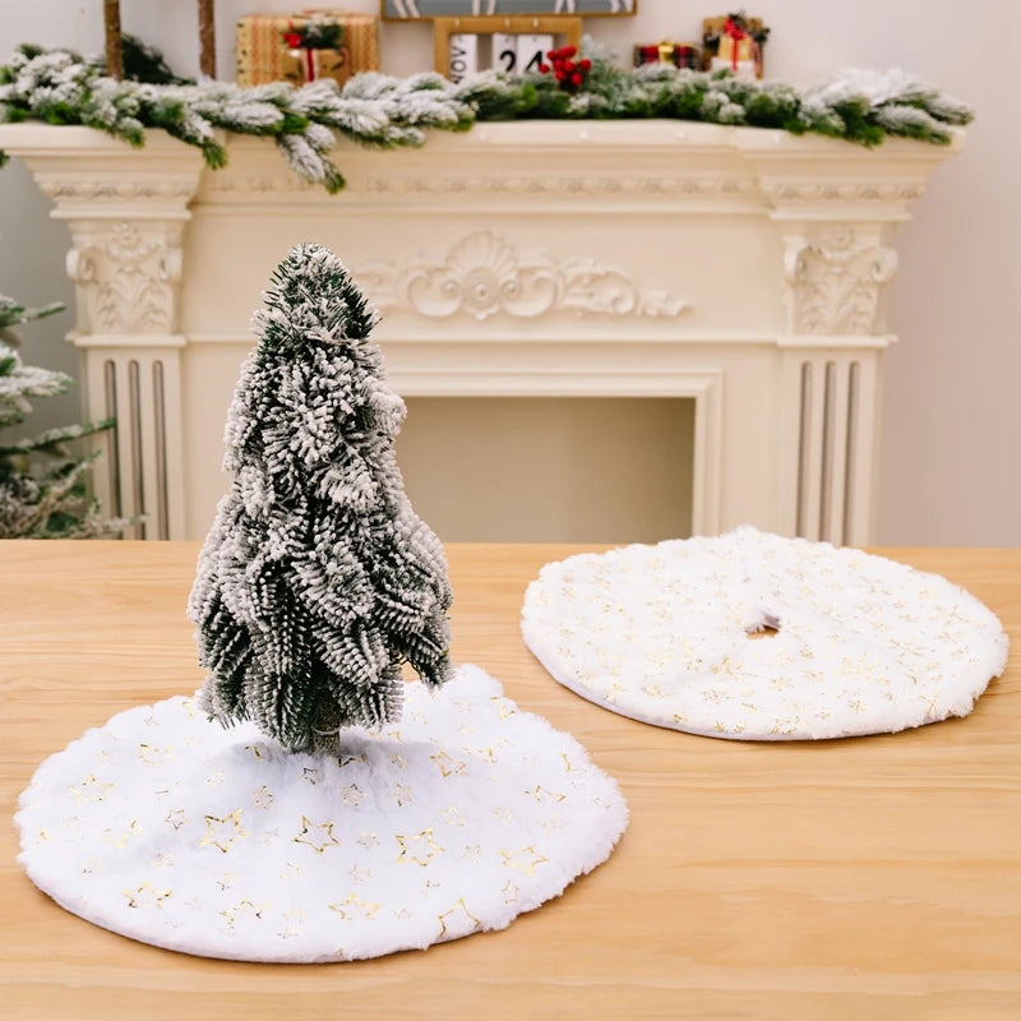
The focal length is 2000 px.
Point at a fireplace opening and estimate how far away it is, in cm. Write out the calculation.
Position in the image: (550, 466)
Opposite edges: (400, 463), (691, 471)
Span in pixels = √((691 - 400)² + (471 - 463)²) = 291 px
True span ≈ 45.2 cm
Distance from the camera = focal length × true span / span in pixels = 2000 × 45.2 / 291 = 310.7 cm
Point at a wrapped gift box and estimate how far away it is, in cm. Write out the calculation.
Position in the image: (301, 61)
Opposite edges: (238, 52), (378, 44)
Span in pixels = √((378 - 238)² + (52 - 44)²) = 140 px
True span ≈ 20.0 cm
Distance from the camera = focal length × true span / span in pixels = 2000 × 20.0 / 140 = 285.7 cm
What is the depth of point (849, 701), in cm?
165.3
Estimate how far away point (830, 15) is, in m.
2.960
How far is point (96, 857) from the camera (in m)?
1.499
